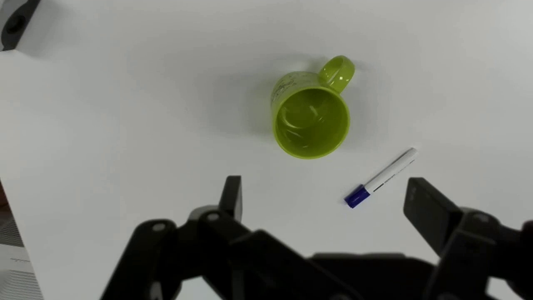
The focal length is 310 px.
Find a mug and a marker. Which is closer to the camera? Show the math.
Mug: pixel (308, 105), depth ≈ 42.0 cm
Marker: pixel (365, 190), depth ≈ 47.4 cm
Compare the depths: 42.0 < 47.4
Answer: mug
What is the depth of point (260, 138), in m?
0.45
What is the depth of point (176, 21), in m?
0.38
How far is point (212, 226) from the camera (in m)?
0.11
